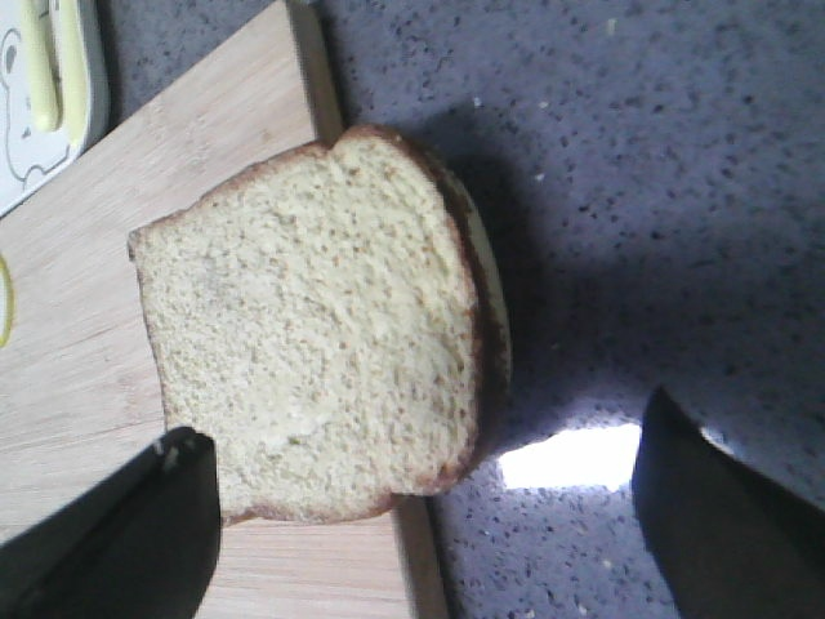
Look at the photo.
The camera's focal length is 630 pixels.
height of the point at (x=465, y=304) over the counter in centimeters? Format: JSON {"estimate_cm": 3.2}
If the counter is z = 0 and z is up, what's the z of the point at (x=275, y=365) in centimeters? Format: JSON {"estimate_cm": 3.3}
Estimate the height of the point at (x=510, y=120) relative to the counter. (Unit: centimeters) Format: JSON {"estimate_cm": 0.0}
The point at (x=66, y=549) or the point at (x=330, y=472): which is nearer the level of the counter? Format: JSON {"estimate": "point at (x=330, y=472)"}
